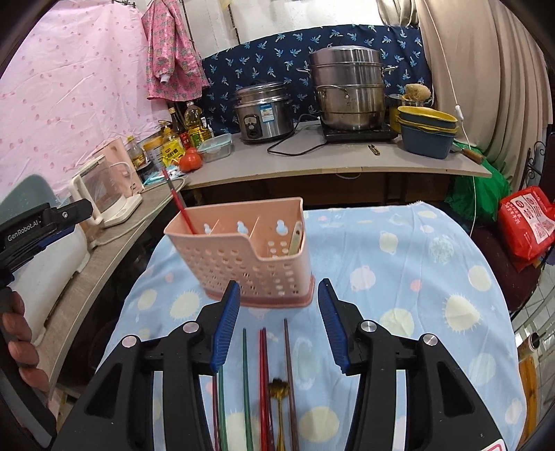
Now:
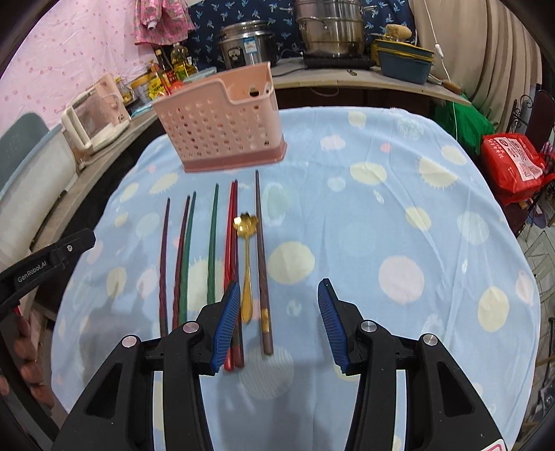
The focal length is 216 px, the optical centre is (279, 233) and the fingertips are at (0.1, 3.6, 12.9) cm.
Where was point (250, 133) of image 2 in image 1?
[279, 283]
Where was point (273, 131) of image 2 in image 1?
[303, 280]
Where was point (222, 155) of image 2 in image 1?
[248, 296]
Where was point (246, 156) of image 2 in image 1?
[273, 300]
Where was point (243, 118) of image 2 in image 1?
[272, 272]
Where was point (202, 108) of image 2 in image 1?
[225, 256]
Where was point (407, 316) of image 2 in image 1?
out of view
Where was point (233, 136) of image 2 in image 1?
[260, 283]
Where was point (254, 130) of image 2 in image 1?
[282, 281]
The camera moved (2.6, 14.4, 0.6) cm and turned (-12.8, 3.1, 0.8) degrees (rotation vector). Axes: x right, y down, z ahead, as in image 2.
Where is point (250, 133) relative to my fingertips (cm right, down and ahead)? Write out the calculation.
In image 1: (279, 283)
Lens distortion: too large to triangulate
Estimated depth ~ 27.8 cm
Right of the camera ~ -4.0 cm
Down from the camera ~ -14.1 cm
Offset = (right, down, depth) - fingertips = (-4.0, -14.1, 27.8) - (0.1, 3.6, 12.9) = (-4.1, -17.7, 14.9) cm
Between the fingers? no
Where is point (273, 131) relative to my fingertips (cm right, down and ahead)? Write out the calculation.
In image 1: (303, 280)
Lens distortion: too large to triangulate
Estimated depth ~ 28.3 cm
Right of the camera ~ -0.8 cm
Down from the camera ~ -14.5 cm
Offset = (right, down, depth) - fingertips = (-0.8, -14.5, 28.3) - (0.1, 3.6, 12.9) = (-0.9, -18.1, 15.4) cm
Between the fingers? no
